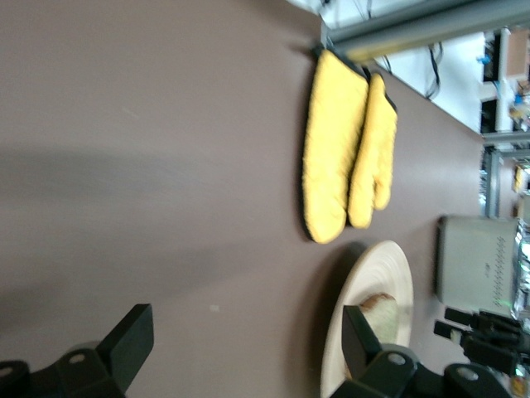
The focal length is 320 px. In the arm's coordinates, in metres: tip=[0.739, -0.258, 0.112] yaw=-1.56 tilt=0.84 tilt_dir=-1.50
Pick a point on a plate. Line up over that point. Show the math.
Plate: pixel (381, 274)
Going straight down, the gripper lands at: (141, 283)
Gap right in the picture: about 0.394 m
Gap up in the picture: about -0.076 m, ignoring height (the point only appears above the landing spot because of the viewpoint)
Picture right, in the arm's axes = (cos(yaw), sin(yaw)) = (cos(-1.56), sin(-1.56)) = (0.011, -1.000)
Picture up, in the arm's axes = (-sin(yaw), cos(yaw)) = (1.000, 0.011)
Move = gap right * picture right + gap up * picture up = 0.394 * (0.011, -1.000) + (-0.076) * (1.000, 0.011) = (-0.072, -0.395) m
Goal = tip + move = (0.739, -0.258) + (-0.072, -0.395) = (0.667, -0.653) m
Length of the move = sqrt((-0.072)^2 + (-0.395)^2) = 0.402 m
Lined up to begin with (within 0.02 m)? 0.402 >= 0.02, so no
